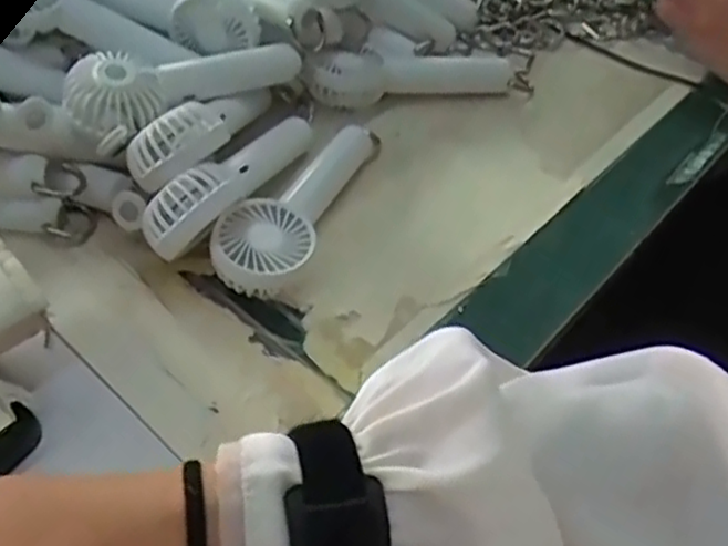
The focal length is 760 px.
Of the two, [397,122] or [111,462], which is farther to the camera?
[397,122]

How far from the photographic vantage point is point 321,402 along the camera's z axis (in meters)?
0.394

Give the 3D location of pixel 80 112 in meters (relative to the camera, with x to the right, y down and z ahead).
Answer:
(-0.161, -0.091, 0.431)

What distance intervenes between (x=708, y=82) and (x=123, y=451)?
49.0 centimetres

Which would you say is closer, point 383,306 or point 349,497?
point 349,497

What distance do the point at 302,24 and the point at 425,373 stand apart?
0.955ft

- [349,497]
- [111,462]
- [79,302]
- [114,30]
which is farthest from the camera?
[114,30]

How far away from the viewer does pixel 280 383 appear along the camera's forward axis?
0.399 metres

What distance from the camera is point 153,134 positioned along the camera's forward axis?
40.9 centimetres

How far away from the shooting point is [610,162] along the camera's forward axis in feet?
1.685

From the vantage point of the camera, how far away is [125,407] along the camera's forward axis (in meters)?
0.388

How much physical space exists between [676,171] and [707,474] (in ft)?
1.000

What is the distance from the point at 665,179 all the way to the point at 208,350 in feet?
1.063

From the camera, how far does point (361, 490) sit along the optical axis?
266 millimetres

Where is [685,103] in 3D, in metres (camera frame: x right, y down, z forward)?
(0.242, -0.128, 0.572)

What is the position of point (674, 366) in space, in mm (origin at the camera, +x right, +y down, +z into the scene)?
(122, 37, 299)

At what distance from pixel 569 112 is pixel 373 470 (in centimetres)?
35.9

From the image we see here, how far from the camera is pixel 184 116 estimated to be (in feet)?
1.358

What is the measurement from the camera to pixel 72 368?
1.315 feet

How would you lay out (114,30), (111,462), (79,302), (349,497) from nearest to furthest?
(349,497), (111,462), (79,302), (114,30)

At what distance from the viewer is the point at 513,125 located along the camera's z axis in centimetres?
53.7

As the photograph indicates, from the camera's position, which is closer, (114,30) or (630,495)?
(630,495)
